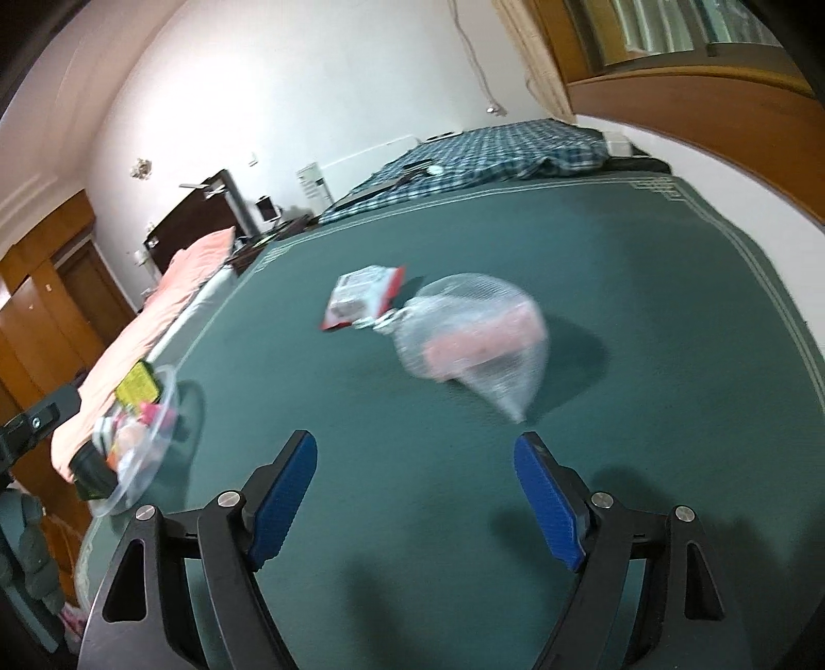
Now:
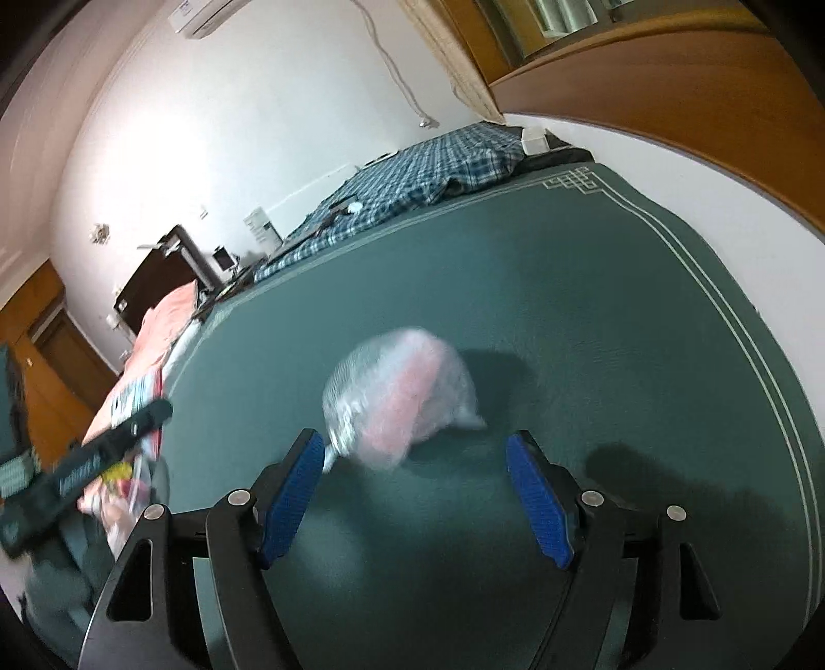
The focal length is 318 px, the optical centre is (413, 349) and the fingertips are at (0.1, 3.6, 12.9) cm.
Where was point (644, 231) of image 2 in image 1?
[725, 243]
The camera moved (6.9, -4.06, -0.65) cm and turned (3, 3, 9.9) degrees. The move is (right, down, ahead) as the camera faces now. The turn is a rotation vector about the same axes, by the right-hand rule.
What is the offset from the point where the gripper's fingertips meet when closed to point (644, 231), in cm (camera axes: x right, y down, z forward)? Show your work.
In image 1: (725, 243)
Lens distortion: too large to triangulate
Depth ≈ 21.0 cm
Right of the camera ≈ 20.4 cm
Down from the camera ≈ -10.5 cm
From the fingertips = (right, down, depth) - fingertips = (20.4, -10.5, 21.0) - (0.1, 3.6, 12.9) = (20.3, -14.1, 8.1) cm
Between the fingers? no
